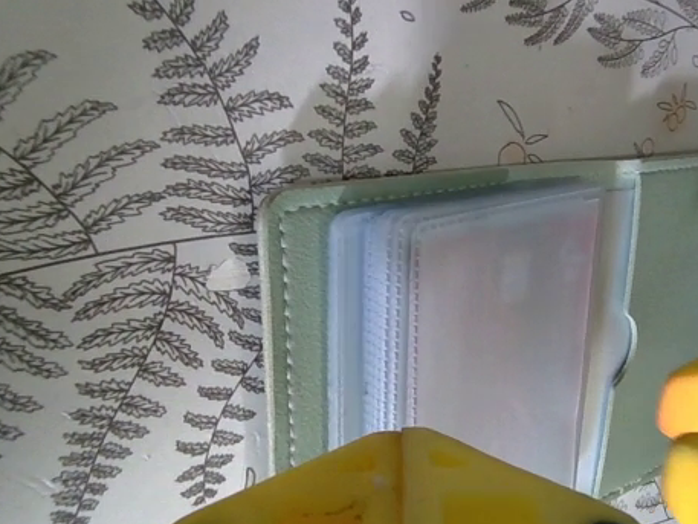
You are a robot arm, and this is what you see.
Give me the range from the camera to the spot at (104, 405). (Unit: centimetres) Tell me briefly. That's 9.8 cm.
Measure the spot at (272, 352) to the spot at (391, 347), straight line. (Unit: centimetres) Tell me briefly. Estimated: 2.1 cm.
How much distance separates the camera from the spot at (234, 332), in centimetres? Tell me briefly. The depth is 10.6 cm.
how far away is the spot at (234, 332) from the spot at (393, 181)
(Unit: centimetres) Tell me briefly. I get 4.0 cm.
Measure the straight-line distance from the spot at (344, 436) to the spot at (104, 405). (Unit: centimetres) Tell me briefly. They're about 4.2 cm apart.
From where this photo was taken, how far away is the spot at (272, 352), in centimetres? Tell me briefly. I'd estimate 10.7 cm.
